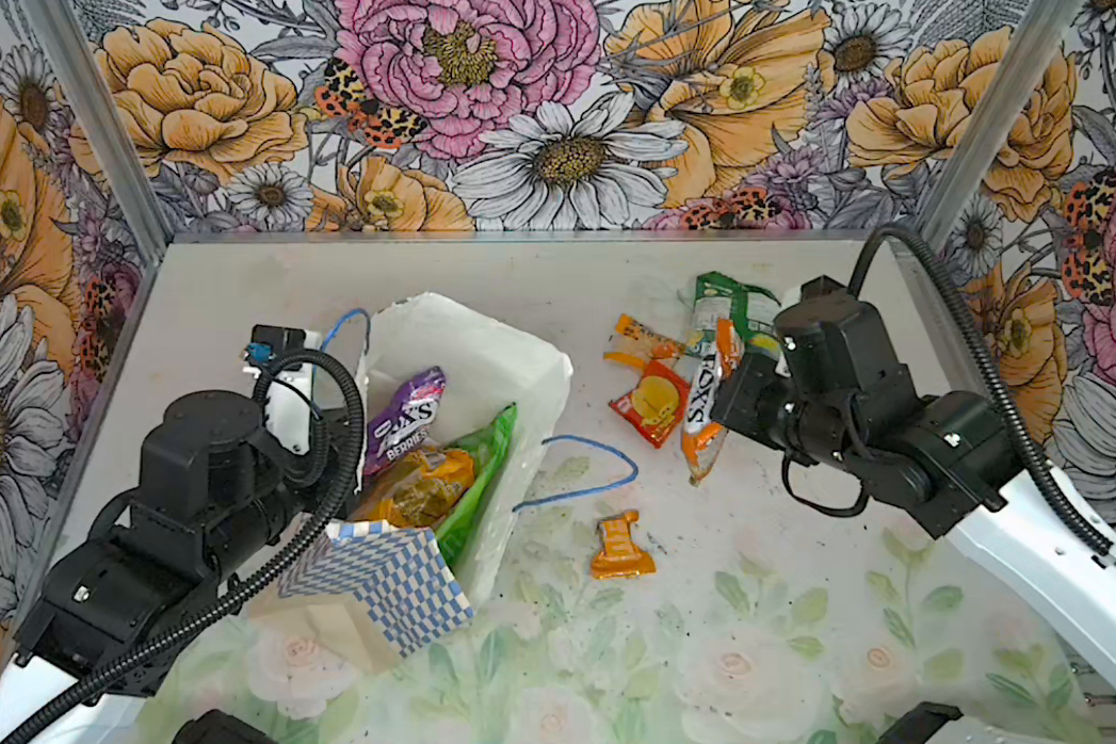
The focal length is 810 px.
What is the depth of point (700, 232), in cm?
128.6
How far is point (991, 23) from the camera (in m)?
1.019
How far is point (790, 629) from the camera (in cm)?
86.8
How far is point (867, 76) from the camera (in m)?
1.073
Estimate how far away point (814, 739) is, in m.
0.800
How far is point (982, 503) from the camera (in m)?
0.466
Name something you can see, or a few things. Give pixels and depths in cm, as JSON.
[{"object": "green Lays chips bag", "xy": [490, 447], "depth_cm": 84.1}, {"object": "small orange snack packet", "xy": [617, 555], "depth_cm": 90.5}, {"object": "purple candy bag", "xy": [404, 420], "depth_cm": 86.8}, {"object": "yellow mango candy bag", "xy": [429, 482], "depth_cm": 83.9}]
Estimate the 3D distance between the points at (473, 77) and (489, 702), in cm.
74.2
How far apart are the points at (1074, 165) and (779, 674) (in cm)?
69.3
